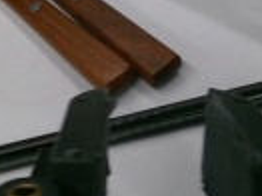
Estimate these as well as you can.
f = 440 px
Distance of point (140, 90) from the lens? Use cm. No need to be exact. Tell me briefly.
The depth is 18 centimeters.

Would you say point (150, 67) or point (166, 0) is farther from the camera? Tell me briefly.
The farther one is point (166, 0).

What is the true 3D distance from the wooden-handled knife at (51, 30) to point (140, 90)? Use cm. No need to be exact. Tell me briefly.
I get 5 centimeters.

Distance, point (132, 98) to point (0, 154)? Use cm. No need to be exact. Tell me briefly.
Somewhere around 6 centimeters.

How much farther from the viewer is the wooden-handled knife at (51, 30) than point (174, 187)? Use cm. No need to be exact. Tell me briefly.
Close to 4 centimeters.

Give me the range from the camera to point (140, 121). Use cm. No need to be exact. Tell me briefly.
Approximately 17 centimeters.

